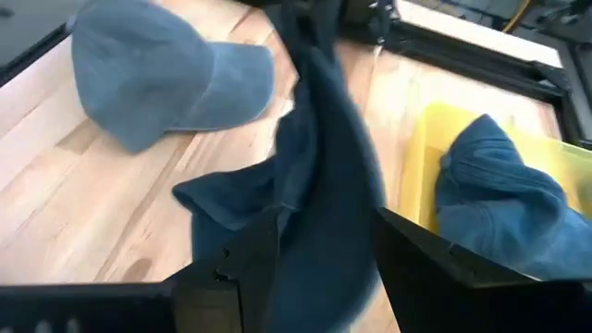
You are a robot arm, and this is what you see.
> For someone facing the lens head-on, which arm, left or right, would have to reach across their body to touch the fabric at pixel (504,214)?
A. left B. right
B
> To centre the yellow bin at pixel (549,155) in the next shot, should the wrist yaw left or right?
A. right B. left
A
